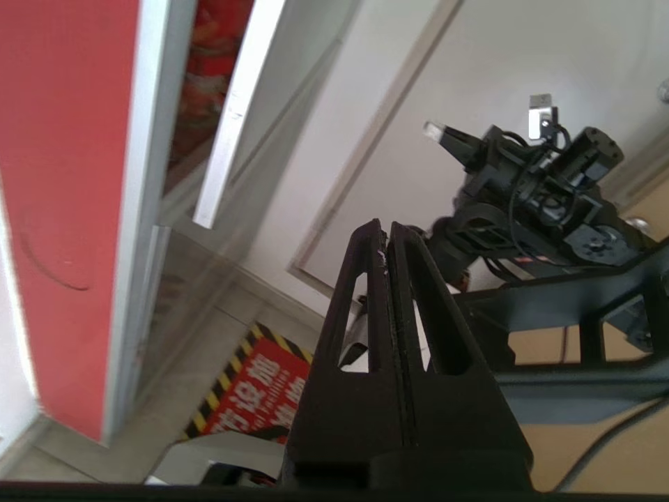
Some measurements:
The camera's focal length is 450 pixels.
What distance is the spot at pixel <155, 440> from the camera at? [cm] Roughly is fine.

130 cm, roughly.

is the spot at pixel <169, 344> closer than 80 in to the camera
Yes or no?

yes

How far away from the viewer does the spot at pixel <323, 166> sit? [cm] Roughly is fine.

Maybe 121 cm.

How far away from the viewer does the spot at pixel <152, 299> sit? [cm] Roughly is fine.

70 cm.

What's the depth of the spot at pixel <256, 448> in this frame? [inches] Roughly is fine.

44 in.

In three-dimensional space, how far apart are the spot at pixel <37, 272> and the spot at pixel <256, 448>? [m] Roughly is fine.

0.76 m or so.

